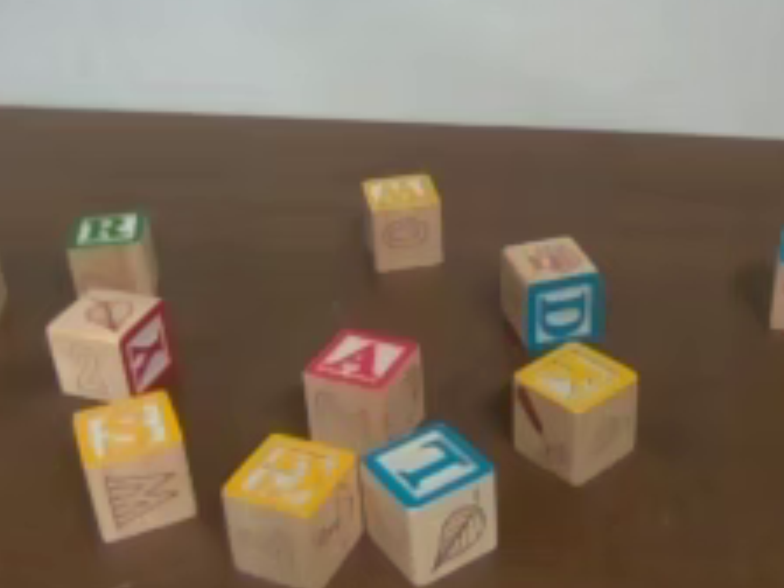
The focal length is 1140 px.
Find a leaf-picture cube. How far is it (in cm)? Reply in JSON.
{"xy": [365, 376], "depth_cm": 38.2}
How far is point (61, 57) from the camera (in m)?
0.671
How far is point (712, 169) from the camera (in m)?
0.596
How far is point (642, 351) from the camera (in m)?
0.448
